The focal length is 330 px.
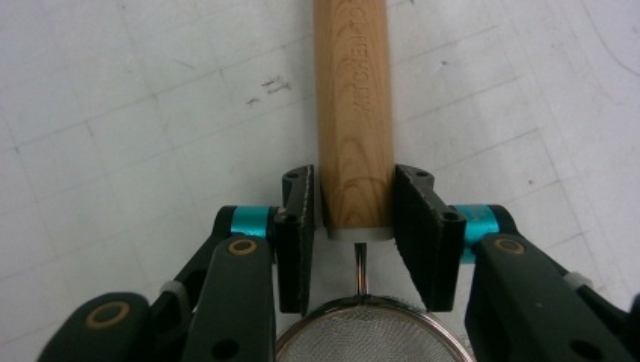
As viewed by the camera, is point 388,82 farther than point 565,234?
No

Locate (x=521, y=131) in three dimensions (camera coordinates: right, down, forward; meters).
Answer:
(0.072, -0.017, 0.116)

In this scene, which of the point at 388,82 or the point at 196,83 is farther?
the point at 196,83

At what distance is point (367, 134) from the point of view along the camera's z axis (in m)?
0.086

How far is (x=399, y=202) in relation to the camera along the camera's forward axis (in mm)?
86

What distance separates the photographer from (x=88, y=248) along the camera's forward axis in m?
0.110

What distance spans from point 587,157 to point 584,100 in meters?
0.021

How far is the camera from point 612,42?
0.118m

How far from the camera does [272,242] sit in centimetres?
7.2

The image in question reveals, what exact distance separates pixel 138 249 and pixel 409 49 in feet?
0.383

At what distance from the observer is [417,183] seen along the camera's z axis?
79 millimetres

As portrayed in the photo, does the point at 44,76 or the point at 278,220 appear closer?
the point at 278,220

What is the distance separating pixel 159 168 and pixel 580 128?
5.85 inches

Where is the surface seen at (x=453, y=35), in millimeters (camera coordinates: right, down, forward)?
(48, -52, 116)

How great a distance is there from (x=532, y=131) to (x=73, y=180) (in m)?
0.160

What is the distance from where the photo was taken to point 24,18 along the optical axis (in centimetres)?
11.2

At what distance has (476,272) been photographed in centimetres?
6.7
